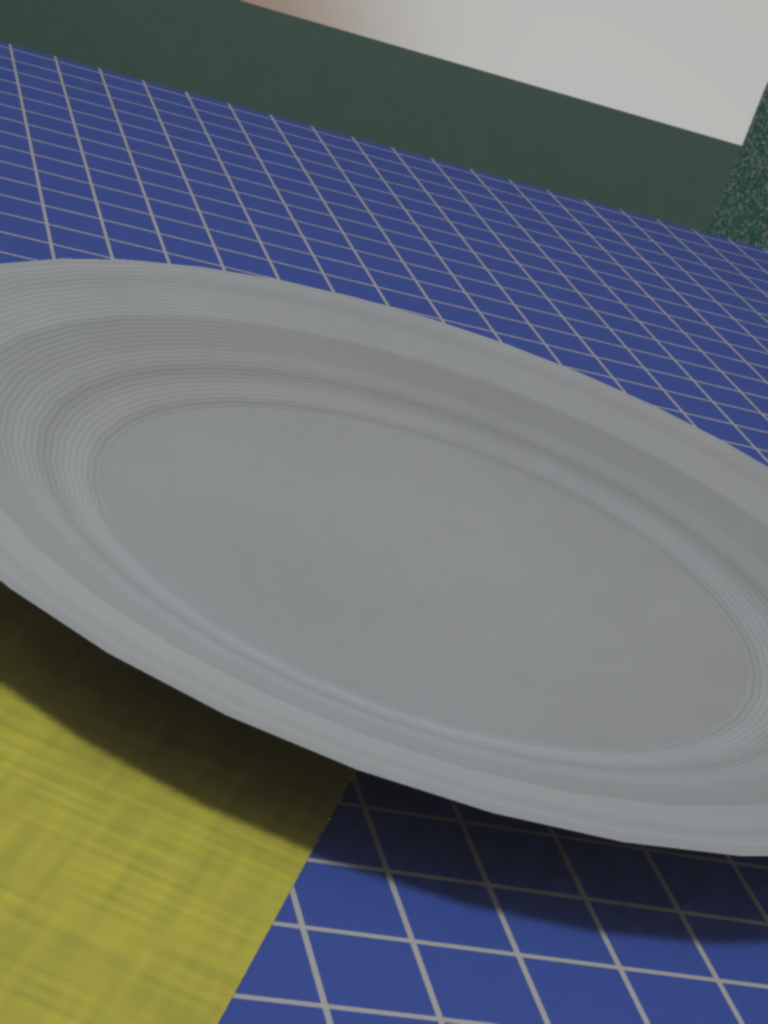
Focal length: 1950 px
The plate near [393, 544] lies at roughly 0.45 m from the camera.
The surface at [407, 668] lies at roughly 0.39 m from the camera.
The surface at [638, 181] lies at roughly 4.30 m from the camera.
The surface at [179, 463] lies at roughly 0.45 m from the camera.
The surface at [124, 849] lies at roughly 0.31 m from the camera.
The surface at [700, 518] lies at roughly 0.51 m from the camera.
